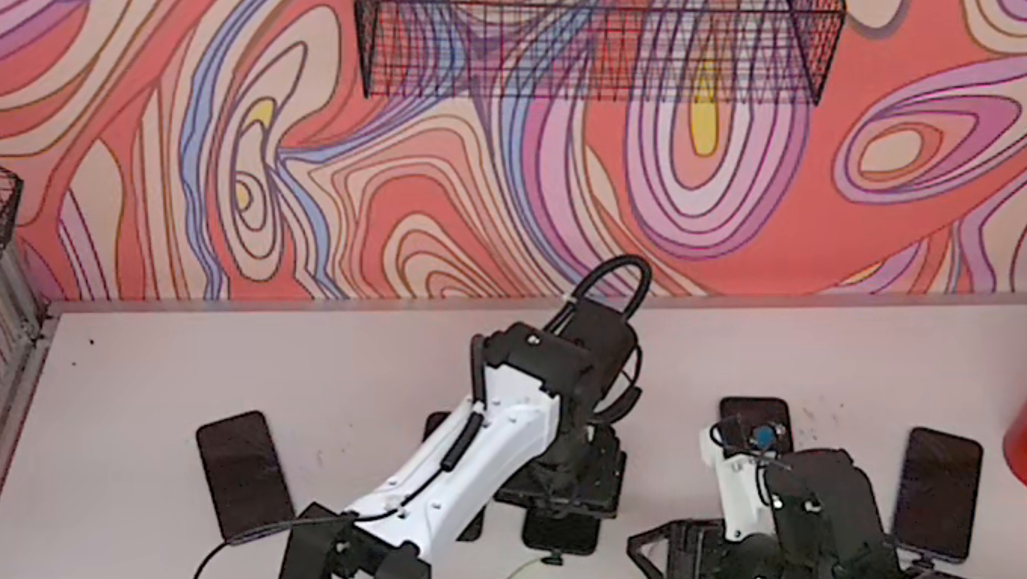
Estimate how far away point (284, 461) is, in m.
1.093
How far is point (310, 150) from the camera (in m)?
1.112
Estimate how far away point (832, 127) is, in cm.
111.0
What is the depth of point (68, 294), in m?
1.254
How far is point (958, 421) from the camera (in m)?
1.121
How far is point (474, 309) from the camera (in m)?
1.271
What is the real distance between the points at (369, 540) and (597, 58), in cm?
58.0
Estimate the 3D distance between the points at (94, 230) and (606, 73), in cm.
57.0
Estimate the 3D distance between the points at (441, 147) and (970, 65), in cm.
51.4
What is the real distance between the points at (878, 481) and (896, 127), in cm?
35.1
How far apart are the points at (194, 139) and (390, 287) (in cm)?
26.6
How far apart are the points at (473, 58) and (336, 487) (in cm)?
42.9
